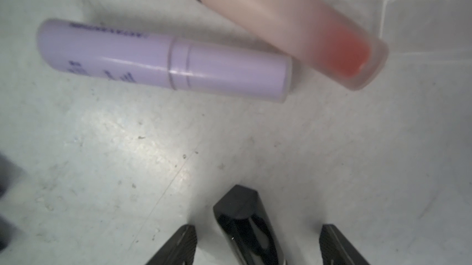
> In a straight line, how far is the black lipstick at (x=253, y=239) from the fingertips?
2.1 cm.
